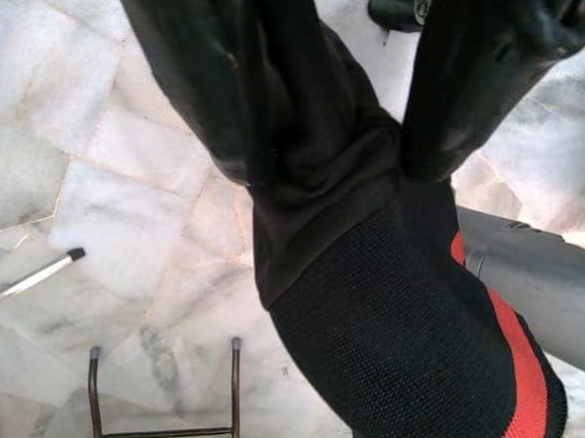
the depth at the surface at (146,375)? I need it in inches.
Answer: The surface at (146,375) sits about 44.1 in away.
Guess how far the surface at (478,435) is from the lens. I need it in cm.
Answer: About 8.2 cm from the camera.
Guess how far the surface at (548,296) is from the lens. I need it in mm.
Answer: It's about 294 mm away.
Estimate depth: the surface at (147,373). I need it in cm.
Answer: I'd estimate 111.7 cm.
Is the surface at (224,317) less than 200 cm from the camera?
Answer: Yes
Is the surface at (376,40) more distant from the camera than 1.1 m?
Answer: No
